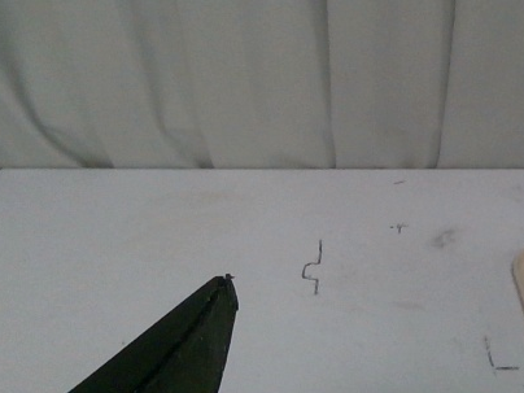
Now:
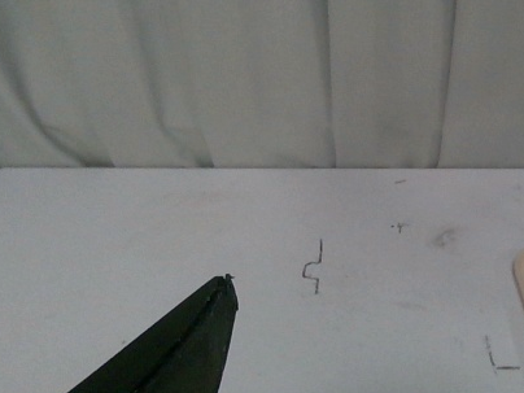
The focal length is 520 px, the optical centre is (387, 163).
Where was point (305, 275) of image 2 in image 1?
[304, 276]
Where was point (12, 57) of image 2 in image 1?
[11, 58]
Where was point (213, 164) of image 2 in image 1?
[213, 165]
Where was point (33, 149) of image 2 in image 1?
[32, 150]
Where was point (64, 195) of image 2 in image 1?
[63, 196]
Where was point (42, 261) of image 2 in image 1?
[41, 262]
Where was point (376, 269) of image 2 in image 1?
[376, 269]
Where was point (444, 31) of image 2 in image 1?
[443, 32]
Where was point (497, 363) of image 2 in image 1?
[496, 364]
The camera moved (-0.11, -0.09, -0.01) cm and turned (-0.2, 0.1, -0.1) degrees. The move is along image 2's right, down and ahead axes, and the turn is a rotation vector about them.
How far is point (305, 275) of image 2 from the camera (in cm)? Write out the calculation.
In image 1: (304, 276)
Lens distortion: small
With the camera's turn undone = (304, 276) rotated by (0.2, -0.1, 0.1) degrees = (303, 274)
Shift in x = 303 - 305 = -2 px, too small to triangulate
Depth: about 45.6 cm
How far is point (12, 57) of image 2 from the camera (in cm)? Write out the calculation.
In image 1: (11, 58)
Lens distortion: too large to triangulate
Depth: about 51.0 cm
